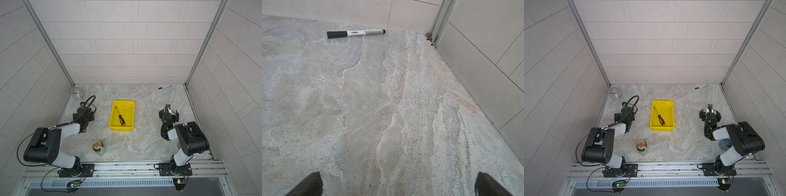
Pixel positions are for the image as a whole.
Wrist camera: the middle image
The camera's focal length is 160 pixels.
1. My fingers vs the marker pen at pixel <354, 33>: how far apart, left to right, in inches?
3.9 inches left.
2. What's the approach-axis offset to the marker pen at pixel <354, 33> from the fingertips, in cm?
About 31.4 centimeters.
